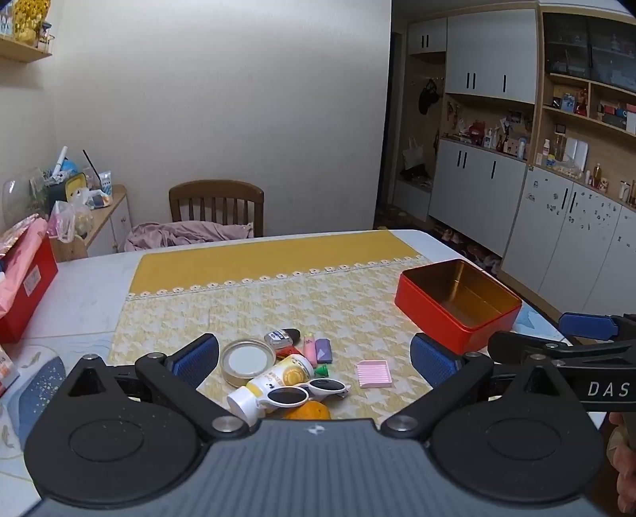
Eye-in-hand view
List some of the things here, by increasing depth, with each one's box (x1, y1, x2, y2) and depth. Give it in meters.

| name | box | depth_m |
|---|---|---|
| orange fruit | [283, 400, 331, 420] | 0.278 |
| white sunglasses | [258, 378, 351, 409] | 0.301 |
| white plastic bottle | [227, 354, 314, 426] | 0.338 |
| pink striped square | [356, 360, 392, 388] | 0.386 |
| pink tube | [303, 335, 317, 367] | 0.408 |
| red rectangular box | [395, 259, 522, 355] | 0.578 |
| pink cloth | [124, 221, 253, 251] | 0.975 |
| brown wooden chair | [169, 180, 264, 237] | 1.196 |

